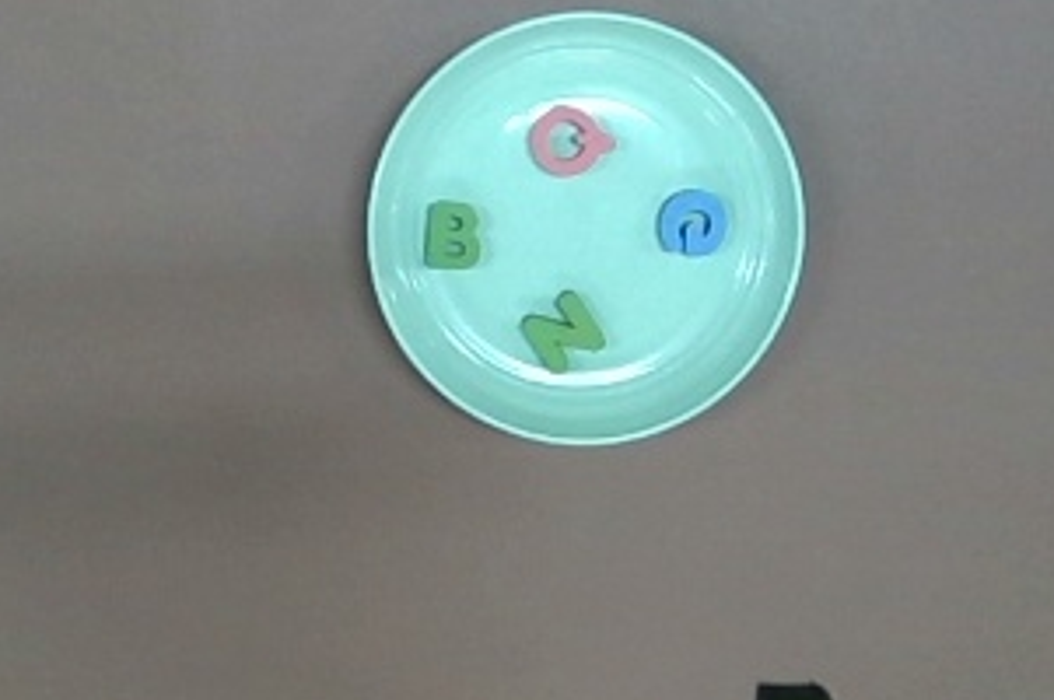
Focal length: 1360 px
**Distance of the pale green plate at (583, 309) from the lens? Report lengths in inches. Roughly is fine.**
25 inches.

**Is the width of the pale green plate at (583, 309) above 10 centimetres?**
Yes.

